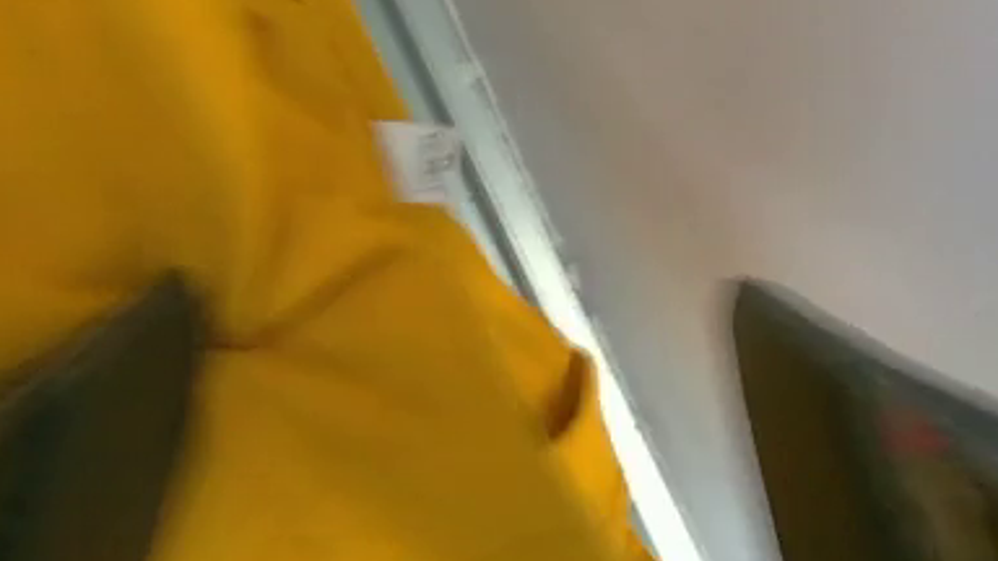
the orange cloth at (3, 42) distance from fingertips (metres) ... 0.07
